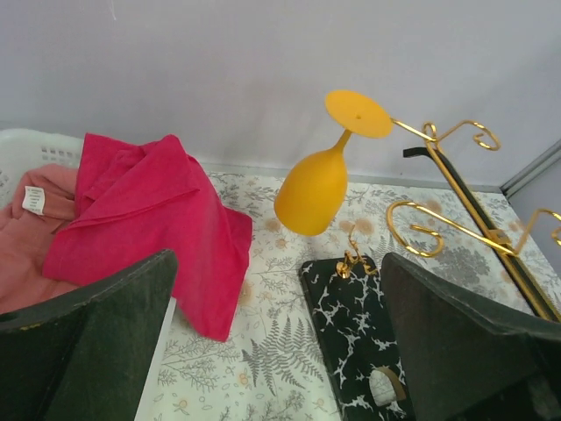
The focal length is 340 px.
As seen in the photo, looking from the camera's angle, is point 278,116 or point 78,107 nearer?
point 78,107

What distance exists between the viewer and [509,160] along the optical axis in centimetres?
83.3

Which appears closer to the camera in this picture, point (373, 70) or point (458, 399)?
point (458, 399)

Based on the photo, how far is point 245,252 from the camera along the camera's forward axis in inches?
21.19

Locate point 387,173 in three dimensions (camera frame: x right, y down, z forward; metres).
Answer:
(0.241, -0.096, 0.781)

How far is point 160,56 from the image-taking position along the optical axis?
463mm

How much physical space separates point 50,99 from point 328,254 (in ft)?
1.60

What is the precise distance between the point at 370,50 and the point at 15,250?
54.2cm

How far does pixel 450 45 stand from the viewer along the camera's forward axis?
533 millimetres

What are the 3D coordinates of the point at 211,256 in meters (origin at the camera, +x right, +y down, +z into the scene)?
(-0.096, 0.056, 0.460)

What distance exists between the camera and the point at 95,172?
1.414 feet

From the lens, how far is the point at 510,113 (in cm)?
69.1

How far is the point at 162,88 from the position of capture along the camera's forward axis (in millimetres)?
502

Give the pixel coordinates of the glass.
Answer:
[313, 189]

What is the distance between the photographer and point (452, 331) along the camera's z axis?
8.7cm

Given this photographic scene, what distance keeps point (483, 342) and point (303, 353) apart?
44.1cm

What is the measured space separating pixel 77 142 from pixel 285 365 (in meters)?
0.41

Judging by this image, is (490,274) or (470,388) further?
(490,274)
